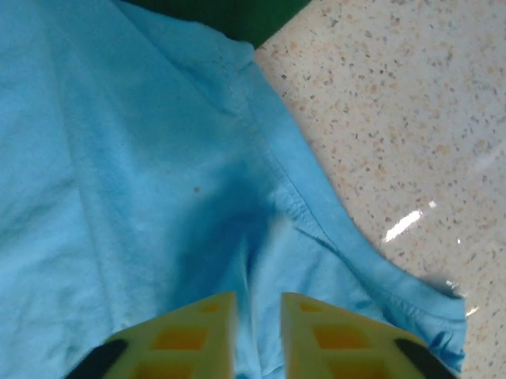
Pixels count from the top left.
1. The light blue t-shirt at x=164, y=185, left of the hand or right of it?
Left
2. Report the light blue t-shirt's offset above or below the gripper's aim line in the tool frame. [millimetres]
6 mm up
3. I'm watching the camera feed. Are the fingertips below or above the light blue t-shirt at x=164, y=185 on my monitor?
Below
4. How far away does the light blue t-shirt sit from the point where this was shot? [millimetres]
158 mm
